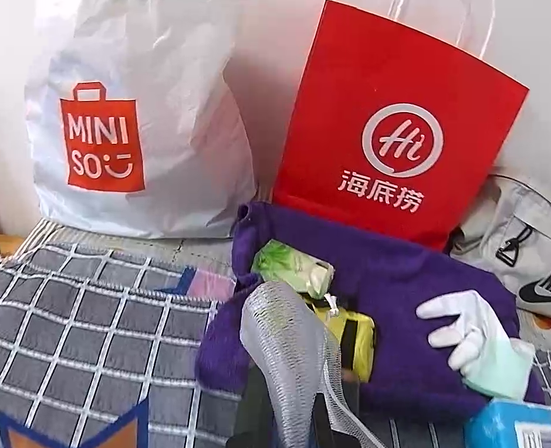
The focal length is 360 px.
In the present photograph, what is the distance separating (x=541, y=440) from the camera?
20.7cm

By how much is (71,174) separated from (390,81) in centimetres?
31.3

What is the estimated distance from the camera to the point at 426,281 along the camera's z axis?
411mm

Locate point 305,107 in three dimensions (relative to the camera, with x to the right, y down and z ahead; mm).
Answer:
(28, -119, 350)

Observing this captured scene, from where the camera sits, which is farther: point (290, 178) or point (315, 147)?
point (290, 178)

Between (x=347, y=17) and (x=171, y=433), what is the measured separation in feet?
1.230

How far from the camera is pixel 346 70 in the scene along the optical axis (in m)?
0.320

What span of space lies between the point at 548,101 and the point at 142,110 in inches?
20.85

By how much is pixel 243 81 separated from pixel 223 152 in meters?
0.154

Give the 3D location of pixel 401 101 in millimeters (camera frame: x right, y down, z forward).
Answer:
(120, -127, 329)

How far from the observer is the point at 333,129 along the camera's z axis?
0.359 m

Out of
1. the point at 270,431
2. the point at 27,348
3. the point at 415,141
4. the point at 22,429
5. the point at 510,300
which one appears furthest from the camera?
the point at 510,300

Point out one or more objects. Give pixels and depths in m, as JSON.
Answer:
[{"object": "yellow pouch", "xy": [352, 334], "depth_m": 0.290}, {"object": "purple towel", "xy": [413, 305], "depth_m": 0.380}, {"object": "green tissue pack", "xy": [293, 266], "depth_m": 0.349}, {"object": "grey Nike bag", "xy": [543, 252], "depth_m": 0.393}, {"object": "red paper bag", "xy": [396, 123], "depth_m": 0.343}, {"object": "white Miniso bag", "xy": [138, 81], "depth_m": 0.248}]

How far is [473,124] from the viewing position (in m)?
0.331

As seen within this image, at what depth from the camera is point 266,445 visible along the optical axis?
7.9 centimetres

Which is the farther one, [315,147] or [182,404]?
[315,147]

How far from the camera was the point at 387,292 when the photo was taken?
385 mm

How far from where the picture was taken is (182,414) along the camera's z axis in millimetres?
233
